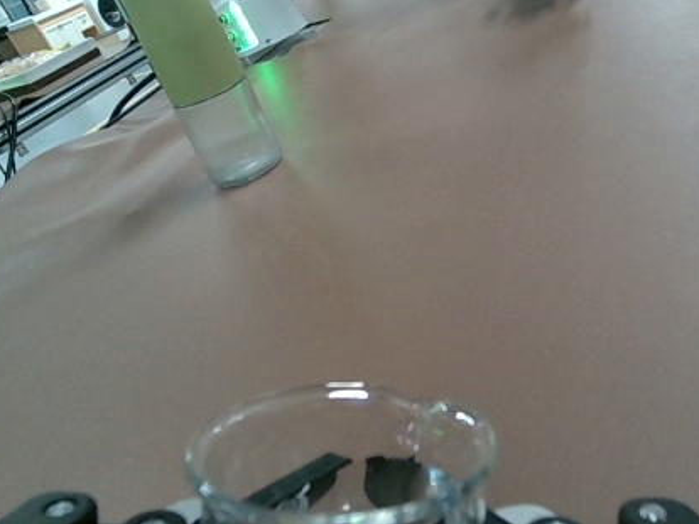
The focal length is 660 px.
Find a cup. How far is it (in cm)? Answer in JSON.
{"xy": [306, 474], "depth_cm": 14.6}
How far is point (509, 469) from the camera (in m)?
0.245
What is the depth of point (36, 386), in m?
0.410
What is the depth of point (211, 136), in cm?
57.7
